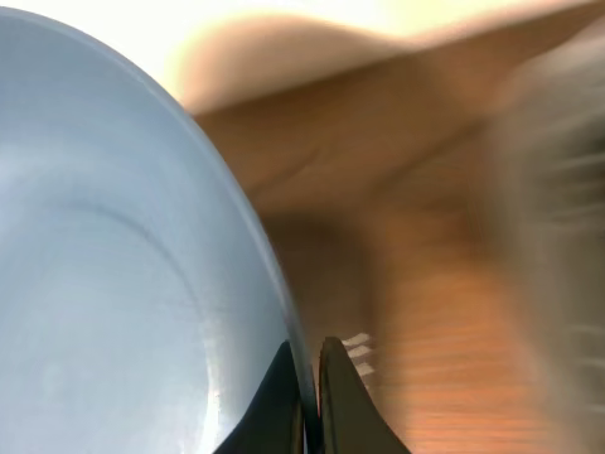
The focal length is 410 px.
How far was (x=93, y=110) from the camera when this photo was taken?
0.138 m

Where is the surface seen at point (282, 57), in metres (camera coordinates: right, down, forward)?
(-0.014, -0.119, 0.287)

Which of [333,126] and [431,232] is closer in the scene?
[431,232]

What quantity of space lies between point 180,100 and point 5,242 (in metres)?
0.204

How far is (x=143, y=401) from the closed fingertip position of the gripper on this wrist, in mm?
67

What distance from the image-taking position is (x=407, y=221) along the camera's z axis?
0.866 ft

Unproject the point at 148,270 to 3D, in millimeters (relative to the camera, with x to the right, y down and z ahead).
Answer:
(-52, 15, 139)

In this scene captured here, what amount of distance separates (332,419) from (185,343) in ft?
0.280

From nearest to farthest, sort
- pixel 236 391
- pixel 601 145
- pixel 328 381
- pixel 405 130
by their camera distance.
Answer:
pixel 328 381 < pixel 236 391 < pixel 601 145 < pixel 405 130

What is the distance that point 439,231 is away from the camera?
256 mm

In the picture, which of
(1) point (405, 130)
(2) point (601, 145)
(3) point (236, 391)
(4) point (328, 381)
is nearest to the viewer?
(4) point (328, 381)

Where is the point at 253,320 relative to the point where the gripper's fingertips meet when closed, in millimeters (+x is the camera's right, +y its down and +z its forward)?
(-15, -4, 39)

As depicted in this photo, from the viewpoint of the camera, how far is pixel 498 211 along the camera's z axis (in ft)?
0.807

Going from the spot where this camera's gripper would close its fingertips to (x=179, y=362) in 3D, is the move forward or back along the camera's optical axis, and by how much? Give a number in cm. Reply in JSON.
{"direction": "forward", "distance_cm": 4.0}

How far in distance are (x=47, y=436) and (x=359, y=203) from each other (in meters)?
0.207

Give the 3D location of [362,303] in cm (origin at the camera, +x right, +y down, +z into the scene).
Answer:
(3.7, 4.7, 25.5)

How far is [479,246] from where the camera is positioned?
24.5 centimetres

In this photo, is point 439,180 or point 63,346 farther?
point 439,180

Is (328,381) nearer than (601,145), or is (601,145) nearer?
(328,381)

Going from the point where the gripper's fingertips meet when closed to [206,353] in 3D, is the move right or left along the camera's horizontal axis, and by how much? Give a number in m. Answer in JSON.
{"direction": "left", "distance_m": 0.031}

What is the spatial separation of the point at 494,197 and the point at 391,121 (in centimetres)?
8.7

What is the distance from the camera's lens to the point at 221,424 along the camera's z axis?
0.130 m

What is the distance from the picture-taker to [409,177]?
27.2cm

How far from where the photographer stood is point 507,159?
0.831 feet

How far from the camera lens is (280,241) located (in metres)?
0.284

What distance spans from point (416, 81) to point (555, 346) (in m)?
0.190

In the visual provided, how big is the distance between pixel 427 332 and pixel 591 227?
10.6 cm
